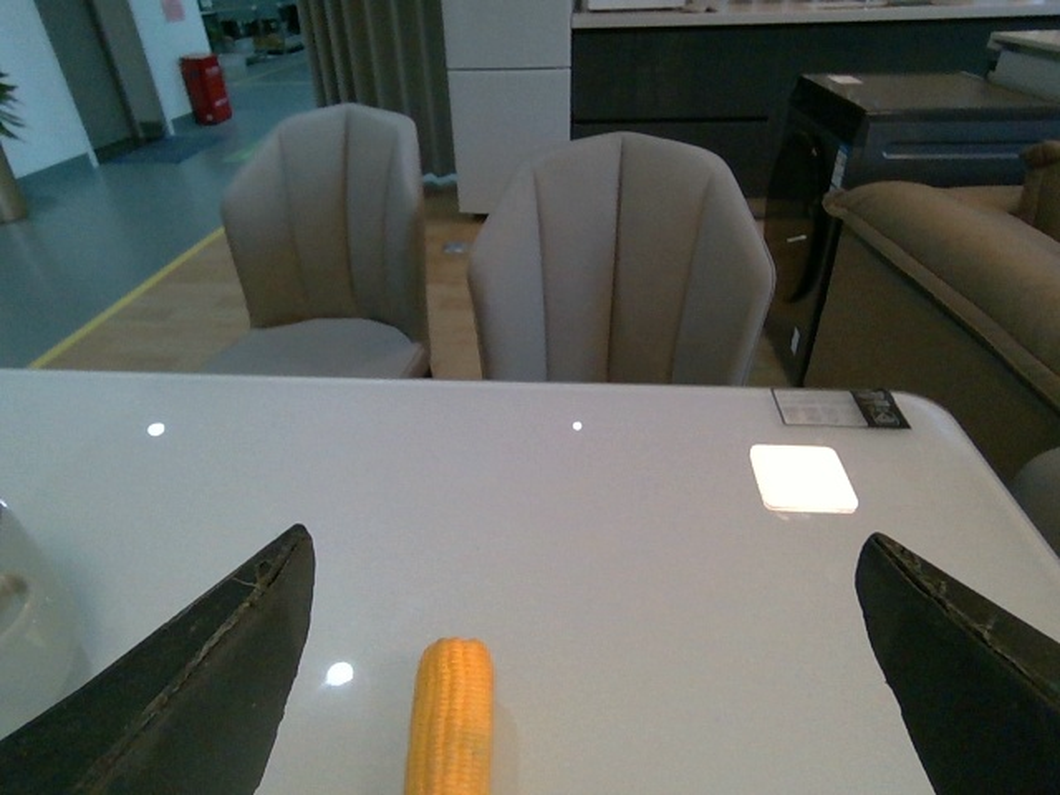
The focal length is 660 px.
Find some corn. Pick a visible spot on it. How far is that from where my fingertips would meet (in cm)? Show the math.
Where the fingertips would meet: at (582, 553), depth ≈ 10.0 cm
Corn: at (451, 717), depth ≈ 38.5 cm
Ahead = object depth − fingertip depth = 38.5 − 10.0 = 28.5 cm
Right of the fingertips ≈ -5.4 cm
Down from the fingertips ≈ 16.1 cm
Distance = √(ahead² + right² + down²) = √(28.5² + (-5.4)² + 16.1²) = 33.2 cm
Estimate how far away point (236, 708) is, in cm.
7.8
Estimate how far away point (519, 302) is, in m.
1.07
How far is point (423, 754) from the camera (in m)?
0.37
